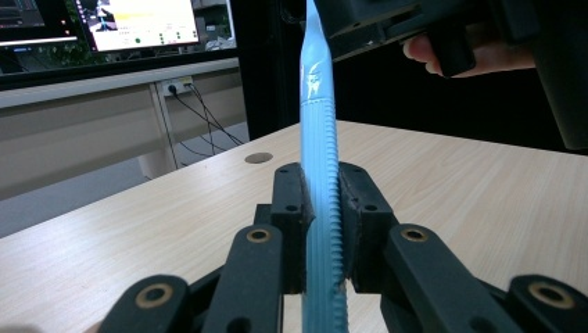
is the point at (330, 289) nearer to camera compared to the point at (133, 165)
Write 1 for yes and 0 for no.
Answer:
1
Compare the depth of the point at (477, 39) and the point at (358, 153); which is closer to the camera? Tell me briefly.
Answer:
The point at (477, 39) is closest.
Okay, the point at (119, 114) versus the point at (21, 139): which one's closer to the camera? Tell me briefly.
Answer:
The point at (21, 139).
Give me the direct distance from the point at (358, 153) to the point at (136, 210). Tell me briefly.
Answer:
It comes to 0.339m.
